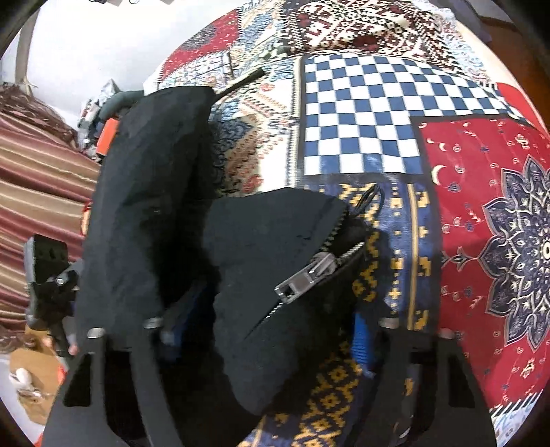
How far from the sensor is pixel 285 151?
156 mm

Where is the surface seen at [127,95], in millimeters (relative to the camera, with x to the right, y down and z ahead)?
(-1012, -948, 1058)

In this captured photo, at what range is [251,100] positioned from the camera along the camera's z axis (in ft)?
0.603

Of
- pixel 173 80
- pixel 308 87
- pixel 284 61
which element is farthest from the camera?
pixel 173 80

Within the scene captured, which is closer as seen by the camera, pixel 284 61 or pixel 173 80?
pixel 284 61

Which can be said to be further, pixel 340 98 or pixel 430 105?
pixel 340 98

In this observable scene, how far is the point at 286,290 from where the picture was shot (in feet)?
0.251

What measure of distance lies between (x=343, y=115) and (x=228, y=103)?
0.124m

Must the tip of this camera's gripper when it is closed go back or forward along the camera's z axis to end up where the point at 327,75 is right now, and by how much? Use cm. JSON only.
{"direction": "forward", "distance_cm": 2.5}

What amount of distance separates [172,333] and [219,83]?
17.66 inches

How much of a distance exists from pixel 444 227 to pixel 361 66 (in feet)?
0.505

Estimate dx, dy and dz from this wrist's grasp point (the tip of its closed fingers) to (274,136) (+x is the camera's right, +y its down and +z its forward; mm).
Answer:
(4, -111, 34)

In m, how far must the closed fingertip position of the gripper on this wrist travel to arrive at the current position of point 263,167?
0.088

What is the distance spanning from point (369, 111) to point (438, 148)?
0.061 meters

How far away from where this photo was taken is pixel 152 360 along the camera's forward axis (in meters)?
0.053

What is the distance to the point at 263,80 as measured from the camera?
0.605ft

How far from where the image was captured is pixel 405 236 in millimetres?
110

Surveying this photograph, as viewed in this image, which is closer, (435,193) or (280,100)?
(435,193)

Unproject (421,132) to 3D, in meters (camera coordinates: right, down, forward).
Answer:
(0.110, -0.067, 0.111)

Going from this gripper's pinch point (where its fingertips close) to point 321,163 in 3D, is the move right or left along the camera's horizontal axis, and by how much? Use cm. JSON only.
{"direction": "right", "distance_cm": 3.7}

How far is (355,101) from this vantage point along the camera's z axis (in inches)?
5.50

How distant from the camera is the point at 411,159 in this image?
11.4 cm

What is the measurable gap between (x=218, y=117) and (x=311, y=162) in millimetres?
120

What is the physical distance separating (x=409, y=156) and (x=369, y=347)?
0.397 feet

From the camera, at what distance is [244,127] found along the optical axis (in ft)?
0.587

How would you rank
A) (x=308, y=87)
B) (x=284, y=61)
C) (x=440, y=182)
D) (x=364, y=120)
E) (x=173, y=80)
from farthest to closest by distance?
(x=173, y=80) > (x=284, y=61) > (x=308, y=87) > (x=364, y=120) > (x=440, y=182)

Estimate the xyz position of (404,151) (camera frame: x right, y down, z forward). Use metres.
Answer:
(0.094, -0.051, 0.118)
